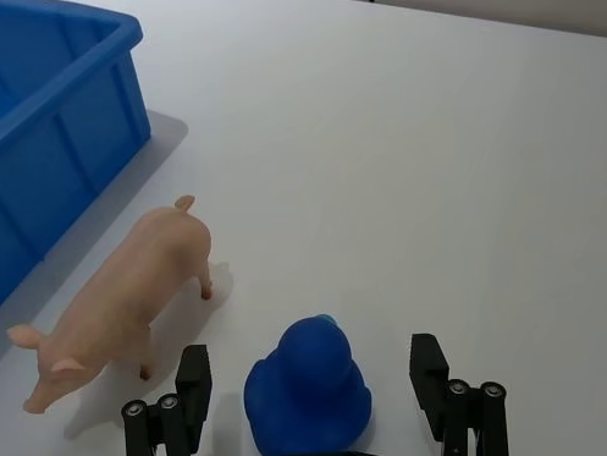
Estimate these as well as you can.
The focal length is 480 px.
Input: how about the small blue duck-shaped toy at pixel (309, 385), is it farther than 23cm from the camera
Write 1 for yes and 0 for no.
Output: 0
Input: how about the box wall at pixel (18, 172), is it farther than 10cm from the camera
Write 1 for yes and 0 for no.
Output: 1
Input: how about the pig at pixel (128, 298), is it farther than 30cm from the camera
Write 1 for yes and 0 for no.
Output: 0
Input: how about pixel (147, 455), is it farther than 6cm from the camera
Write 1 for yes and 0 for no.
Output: 1
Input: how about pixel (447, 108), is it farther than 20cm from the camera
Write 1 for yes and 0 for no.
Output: 1
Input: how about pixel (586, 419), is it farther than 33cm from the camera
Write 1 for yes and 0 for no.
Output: 0
